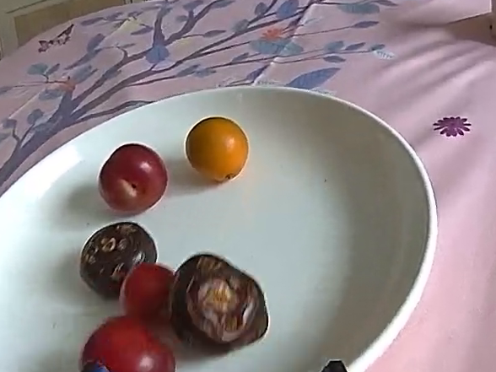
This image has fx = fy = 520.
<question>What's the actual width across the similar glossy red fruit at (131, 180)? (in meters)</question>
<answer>My estimate is 0.038 m.</answer>
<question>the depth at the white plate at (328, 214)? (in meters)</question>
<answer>The camera is 0.275 m from the white plate at (328, 214).</answer>
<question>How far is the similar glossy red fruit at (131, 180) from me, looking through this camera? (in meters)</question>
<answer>The similar glossy red fruit at (131, 180) sits about 0.293 m away.</answer>
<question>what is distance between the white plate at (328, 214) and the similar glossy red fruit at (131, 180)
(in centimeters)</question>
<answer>roughly 11.2 cm</answer>
